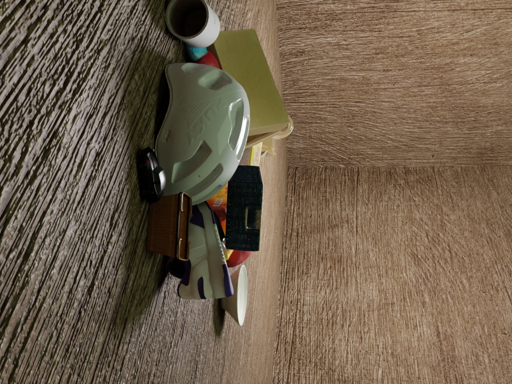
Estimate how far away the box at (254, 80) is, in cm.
116.0
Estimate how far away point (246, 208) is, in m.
1.017
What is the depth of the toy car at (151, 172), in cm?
79.3
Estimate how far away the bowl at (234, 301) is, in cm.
144.0
